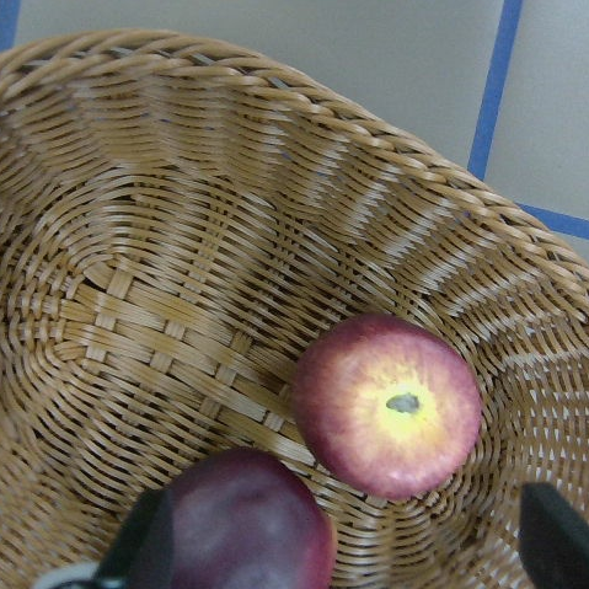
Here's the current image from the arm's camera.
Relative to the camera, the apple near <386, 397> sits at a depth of 21.9 cm.
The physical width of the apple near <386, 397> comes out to 7.6 cm.
